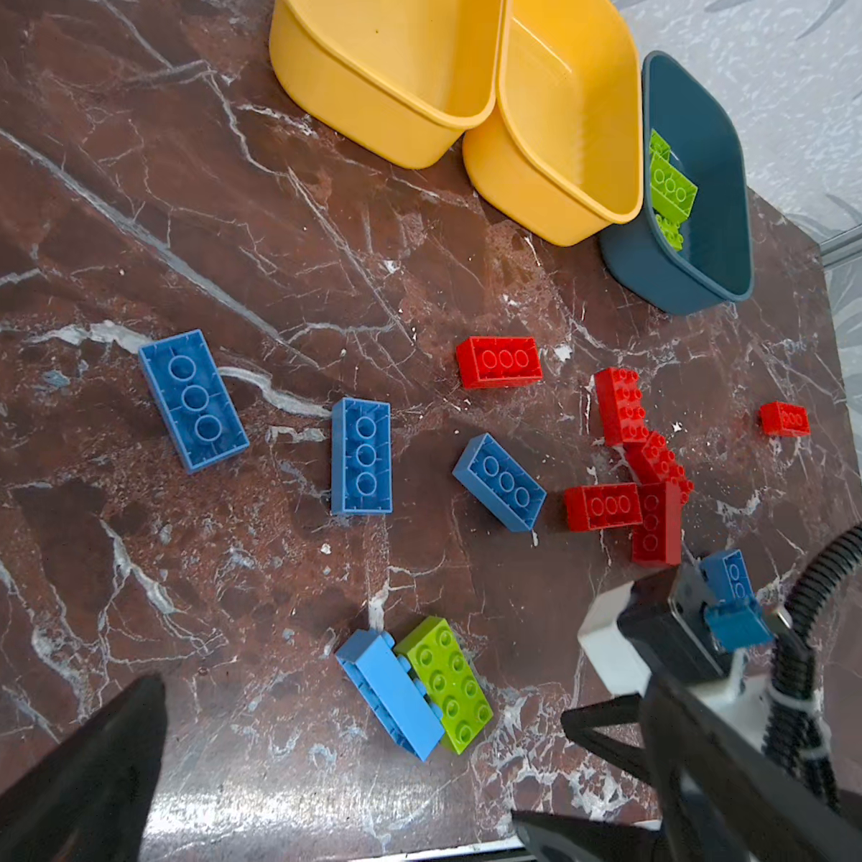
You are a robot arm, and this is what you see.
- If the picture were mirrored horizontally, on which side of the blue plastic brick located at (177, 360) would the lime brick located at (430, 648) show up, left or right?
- Left.
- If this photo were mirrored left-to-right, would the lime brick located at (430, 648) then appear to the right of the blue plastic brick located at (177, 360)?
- No.
